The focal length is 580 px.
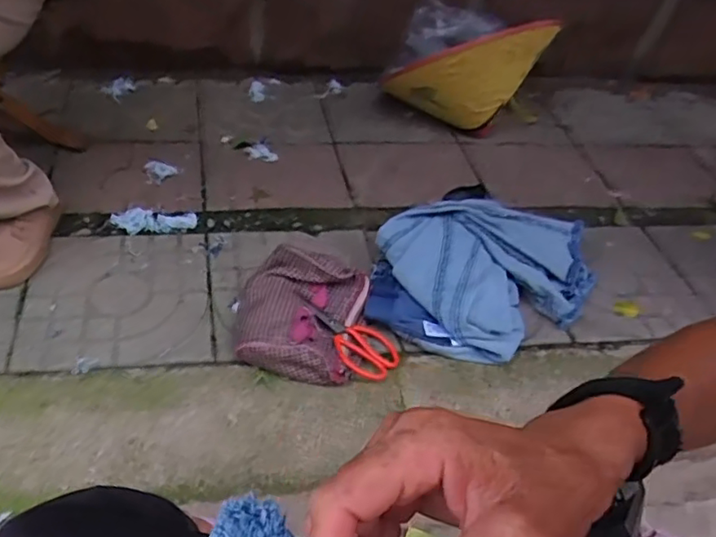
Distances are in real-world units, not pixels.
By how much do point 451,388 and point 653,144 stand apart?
1.06 metres

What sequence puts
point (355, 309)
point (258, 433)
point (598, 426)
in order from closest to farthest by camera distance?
point (598, 426), point (258, 433), point (355, 309)

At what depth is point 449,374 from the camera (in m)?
0.93

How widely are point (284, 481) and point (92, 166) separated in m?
0.76

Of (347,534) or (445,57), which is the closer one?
(347,534)

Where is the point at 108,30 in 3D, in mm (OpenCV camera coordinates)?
(-587, -556, 1356)

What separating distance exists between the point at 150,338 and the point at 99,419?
5.83 inches

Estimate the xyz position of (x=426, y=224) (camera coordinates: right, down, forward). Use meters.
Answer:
(0.113, -0.074, 1.036)

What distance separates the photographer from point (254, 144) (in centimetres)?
130.5

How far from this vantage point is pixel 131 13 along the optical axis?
53.32 inches

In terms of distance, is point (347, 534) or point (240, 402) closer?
point (347, 534)

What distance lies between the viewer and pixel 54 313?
33.86 inches

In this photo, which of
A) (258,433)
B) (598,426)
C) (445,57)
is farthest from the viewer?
(445,57)

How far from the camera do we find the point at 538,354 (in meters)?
1.00

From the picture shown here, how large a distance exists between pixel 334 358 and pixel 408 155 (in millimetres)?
677

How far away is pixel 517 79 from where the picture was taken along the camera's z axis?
1.40 meters

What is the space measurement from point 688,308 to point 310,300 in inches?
28.28

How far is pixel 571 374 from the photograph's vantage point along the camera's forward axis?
3.246ft

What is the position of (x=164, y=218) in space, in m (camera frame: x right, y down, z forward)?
(-0.358, -0.092, 1.049)

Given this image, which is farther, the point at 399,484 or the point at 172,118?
the point at 172,118

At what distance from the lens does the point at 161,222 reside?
1.04m

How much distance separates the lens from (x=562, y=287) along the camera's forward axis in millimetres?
1082

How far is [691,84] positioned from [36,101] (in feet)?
5.64
